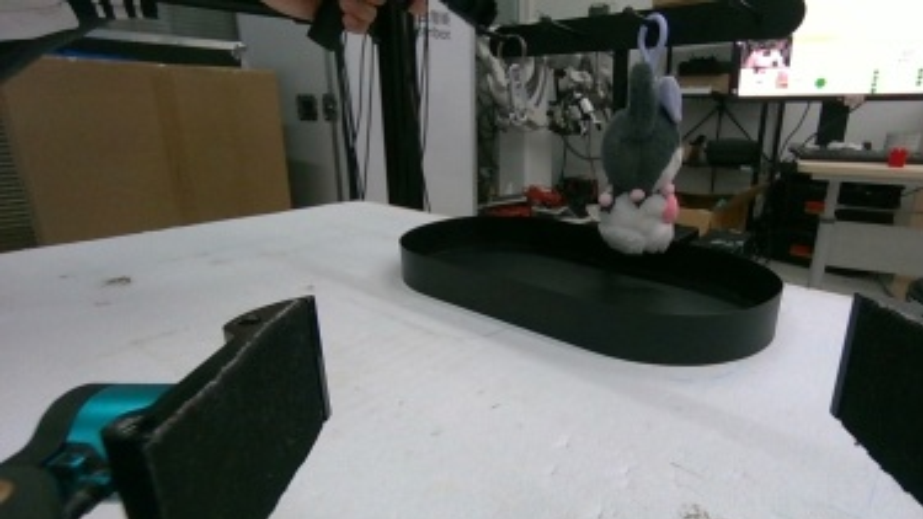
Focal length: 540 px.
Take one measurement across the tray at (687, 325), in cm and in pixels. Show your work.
Real span ≈ 25.5 cm
Edge pixels: (402, 255), (777, 323)
Span in the image = √((777 - 402)² + (323 - 255)²) = 381 px
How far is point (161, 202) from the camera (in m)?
1.727
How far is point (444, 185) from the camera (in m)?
2.465
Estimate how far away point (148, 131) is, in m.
1.651
